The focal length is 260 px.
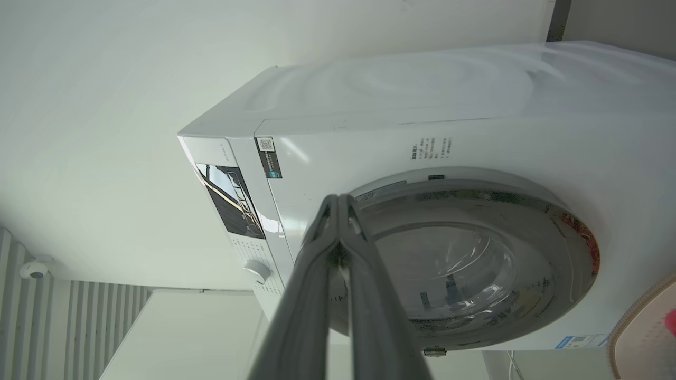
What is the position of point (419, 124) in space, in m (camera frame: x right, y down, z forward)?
(0.104, -0.080, 0.326)

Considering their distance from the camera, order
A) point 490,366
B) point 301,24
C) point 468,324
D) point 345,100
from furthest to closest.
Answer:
point 490,366, point 301,24, point 468,324, point 345,100

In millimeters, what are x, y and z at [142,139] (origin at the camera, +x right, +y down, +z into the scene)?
(-813, -207, 1090)

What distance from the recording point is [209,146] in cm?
37.7

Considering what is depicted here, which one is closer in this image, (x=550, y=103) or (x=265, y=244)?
(x=550, y=103)

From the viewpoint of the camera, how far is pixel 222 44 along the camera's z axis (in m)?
0.847

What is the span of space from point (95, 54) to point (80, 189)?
771 mm

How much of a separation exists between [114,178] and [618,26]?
1870 millimetres

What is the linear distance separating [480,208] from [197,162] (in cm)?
40.4

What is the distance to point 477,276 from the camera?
53.6cm

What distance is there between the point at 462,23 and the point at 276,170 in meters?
0.741

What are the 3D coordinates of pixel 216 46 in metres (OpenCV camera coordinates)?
(-0.393, -0.466, 0.853)

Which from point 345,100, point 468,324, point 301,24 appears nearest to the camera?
point 345,100

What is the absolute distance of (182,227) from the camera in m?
1.251

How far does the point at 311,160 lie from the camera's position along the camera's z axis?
0.360 meters

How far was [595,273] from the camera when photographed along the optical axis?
375 millimetres

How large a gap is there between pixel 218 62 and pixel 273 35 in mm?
219

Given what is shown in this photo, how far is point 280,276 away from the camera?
0.531 metres

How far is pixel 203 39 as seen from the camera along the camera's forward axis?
844 millimetres

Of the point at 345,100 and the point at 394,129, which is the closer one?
the point at 394,129

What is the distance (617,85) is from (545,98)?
0.133m

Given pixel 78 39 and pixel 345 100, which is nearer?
pixel 345 100

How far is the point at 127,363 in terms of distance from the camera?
1.304m
